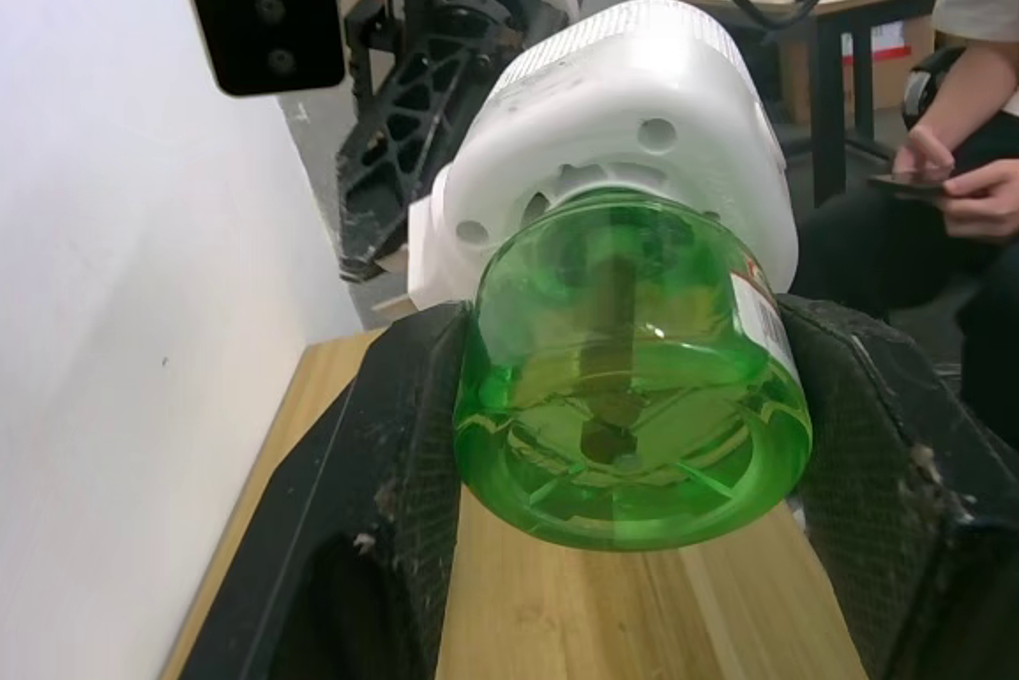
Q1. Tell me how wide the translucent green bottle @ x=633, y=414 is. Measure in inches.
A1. 1.5

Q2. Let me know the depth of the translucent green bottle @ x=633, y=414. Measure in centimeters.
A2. 7.8

